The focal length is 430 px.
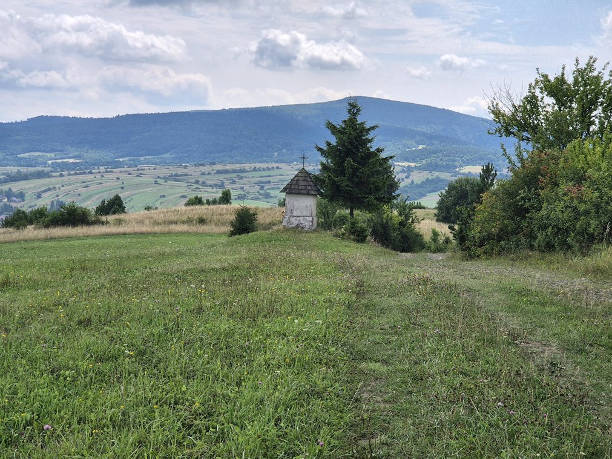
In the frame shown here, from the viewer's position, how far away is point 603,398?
4.81 m

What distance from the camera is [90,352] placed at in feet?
19.4

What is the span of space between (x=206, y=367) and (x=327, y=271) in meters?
8.12

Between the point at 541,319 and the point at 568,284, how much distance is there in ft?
13.5

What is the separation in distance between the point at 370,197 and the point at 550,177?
1415 cm

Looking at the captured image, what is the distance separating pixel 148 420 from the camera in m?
4.34

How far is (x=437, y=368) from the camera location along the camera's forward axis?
5563 millimetres

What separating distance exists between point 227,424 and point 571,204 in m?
17.8

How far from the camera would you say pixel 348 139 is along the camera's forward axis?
33252 millimetres

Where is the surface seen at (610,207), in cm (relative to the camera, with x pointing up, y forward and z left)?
(79, 1548, -1091)

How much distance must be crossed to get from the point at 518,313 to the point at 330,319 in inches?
149

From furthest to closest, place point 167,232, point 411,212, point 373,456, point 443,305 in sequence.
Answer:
point 411,212 → point 167,232 → point 443,305 → point 373,456

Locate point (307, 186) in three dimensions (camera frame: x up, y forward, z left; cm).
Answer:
(309, 3133, -9)

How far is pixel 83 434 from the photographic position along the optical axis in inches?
159

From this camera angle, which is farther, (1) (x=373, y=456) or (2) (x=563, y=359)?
(2) (x=563, y=359)

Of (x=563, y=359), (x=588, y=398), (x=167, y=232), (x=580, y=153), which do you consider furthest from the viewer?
(x=167, y=232)

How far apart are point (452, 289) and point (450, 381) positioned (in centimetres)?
565

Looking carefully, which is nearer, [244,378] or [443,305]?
[244,378]

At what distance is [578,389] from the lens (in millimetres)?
4998

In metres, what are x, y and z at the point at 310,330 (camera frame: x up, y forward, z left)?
(-1.61, 6.90, -0.07)

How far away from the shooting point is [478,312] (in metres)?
8.27

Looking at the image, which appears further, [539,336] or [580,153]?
[580,153]

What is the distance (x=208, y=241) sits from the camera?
30.8 meters
